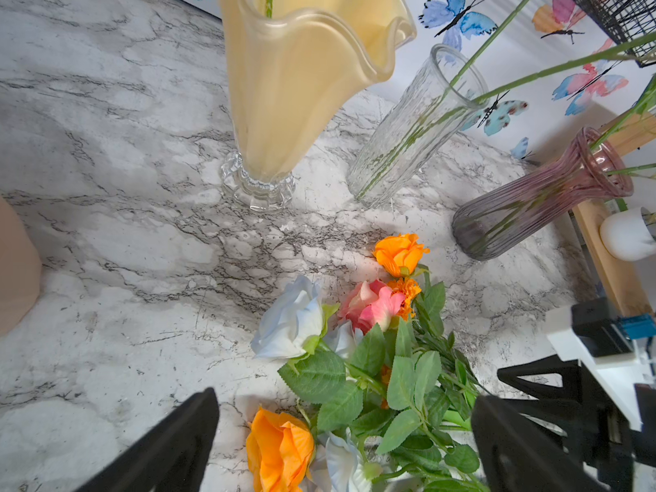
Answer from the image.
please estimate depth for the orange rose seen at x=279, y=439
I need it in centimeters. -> Roughly 23.3 cm
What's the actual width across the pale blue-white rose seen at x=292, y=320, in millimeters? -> Roughly 38 mm
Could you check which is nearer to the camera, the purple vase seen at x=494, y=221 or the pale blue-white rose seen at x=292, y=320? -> The pale blue-white rose
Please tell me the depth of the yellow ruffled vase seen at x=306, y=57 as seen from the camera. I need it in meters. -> Roughly 0.164 m
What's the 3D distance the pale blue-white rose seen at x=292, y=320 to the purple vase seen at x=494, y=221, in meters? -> Roughly 0.350 m
